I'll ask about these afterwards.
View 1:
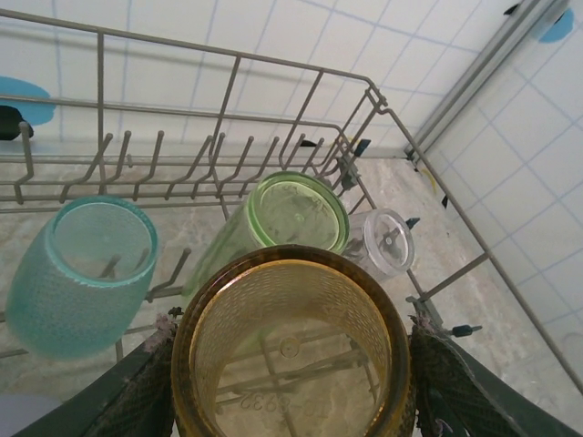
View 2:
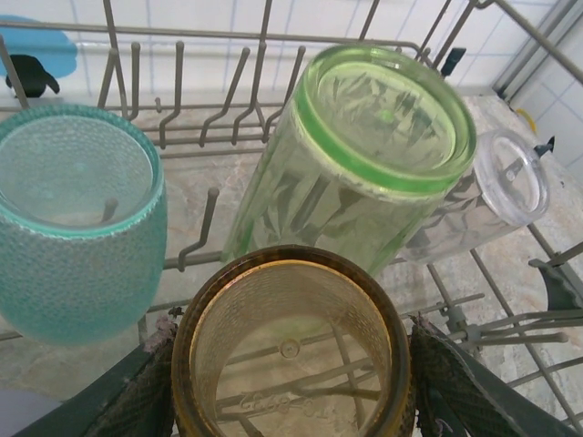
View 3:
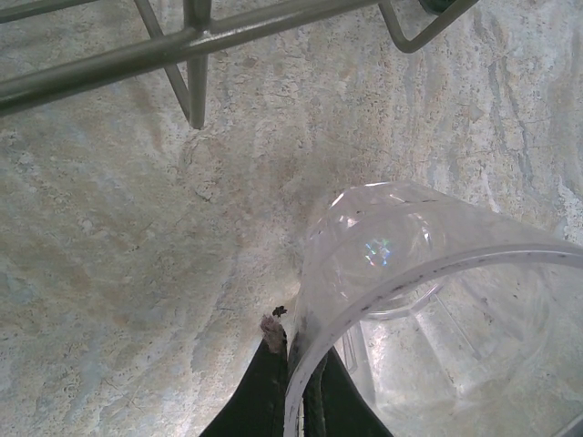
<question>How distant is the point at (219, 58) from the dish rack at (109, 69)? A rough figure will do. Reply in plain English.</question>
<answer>It comes to 4 inches.</answer>
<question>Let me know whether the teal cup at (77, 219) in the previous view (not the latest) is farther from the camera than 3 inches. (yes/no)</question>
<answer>Yes.</answer>
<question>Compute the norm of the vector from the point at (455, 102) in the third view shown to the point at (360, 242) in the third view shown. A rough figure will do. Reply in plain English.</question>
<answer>Approximately 4 inches.</answer>
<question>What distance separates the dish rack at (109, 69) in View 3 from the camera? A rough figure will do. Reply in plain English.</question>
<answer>Roughly 2 inches from the viewpoint.</answer>
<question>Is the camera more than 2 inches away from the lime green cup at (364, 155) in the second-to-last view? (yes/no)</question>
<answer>Yes.</answer>
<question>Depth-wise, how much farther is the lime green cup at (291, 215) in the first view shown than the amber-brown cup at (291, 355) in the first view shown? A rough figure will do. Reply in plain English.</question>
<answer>Approximately 4 inches.</answer>
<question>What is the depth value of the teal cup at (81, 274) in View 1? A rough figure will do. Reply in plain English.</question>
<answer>Roughly 7 inches.</answer>
